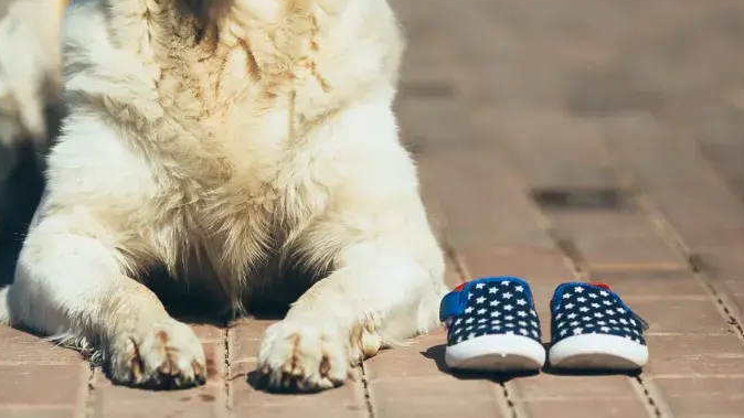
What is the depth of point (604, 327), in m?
3.842
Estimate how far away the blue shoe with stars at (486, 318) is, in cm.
384.8
